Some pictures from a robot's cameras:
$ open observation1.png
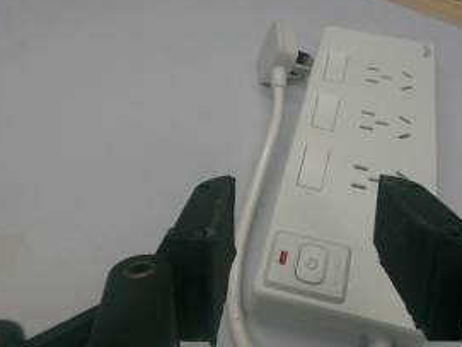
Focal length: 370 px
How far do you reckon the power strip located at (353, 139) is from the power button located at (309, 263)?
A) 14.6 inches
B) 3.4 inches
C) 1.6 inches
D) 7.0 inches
B)
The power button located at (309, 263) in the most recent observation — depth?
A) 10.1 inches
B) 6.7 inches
B)
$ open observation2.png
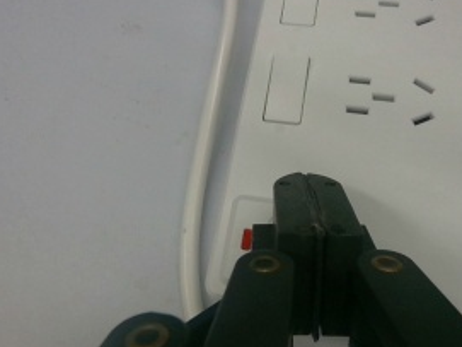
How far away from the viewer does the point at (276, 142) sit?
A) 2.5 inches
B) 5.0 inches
B)
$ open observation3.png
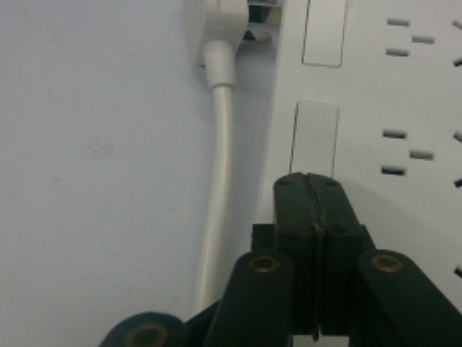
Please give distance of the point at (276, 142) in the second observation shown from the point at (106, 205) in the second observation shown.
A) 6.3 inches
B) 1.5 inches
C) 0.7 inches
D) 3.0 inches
D)
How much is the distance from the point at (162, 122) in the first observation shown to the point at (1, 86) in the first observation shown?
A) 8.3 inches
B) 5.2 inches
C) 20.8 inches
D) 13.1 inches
B)
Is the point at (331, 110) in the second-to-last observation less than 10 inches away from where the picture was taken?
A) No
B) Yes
B)
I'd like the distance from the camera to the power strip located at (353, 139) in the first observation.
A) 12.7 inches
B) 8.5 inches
B)
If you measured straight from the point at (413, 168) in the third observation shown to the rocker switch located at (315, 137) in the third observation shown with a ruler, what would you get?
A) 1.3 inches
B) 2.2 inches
A)
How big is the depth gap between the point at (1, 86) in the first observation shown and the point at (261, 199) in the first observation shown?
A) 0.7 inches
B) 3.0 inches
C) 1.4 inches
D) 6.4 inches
B)
